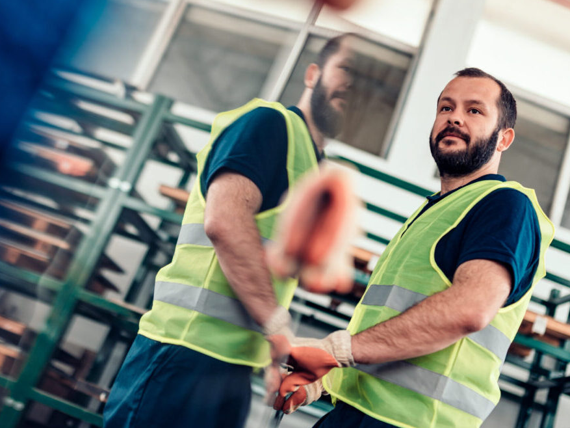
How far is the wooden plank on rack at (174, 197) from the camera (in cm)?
204.3
